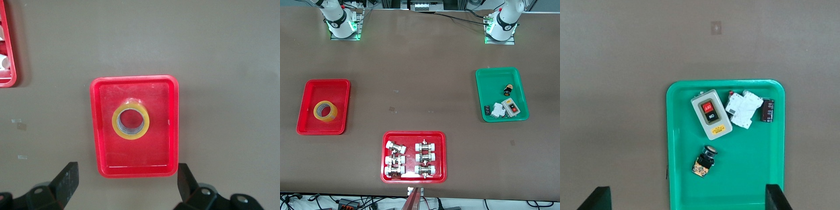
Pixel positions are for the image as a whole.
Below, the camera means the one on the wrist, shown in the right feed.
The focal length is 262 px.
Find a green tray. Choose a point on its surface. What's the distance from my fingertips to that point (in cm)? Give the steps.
Where the fingertips would meet: pixel (689, 190), depth ~ 16.4 cm
Green tray: pixel (757, 197), depth ~ 63.3 cm
Forward = object depth - fingertip depth = 63.3 - 16.4 = 46.9 cm
Right of the fingertips ~ 13.5 cm
Down from the fingertips ~ 19.5 cm
Total distance = sqrt(forward**2 + right**2 + down**2) = sqrt(46.9**2 + 13.5**2 + 19.5**2) = 52.6 cm
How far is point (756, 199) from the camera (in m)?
0.633
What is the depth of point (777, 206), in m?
0.123
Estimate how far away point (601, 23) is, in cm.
57.6
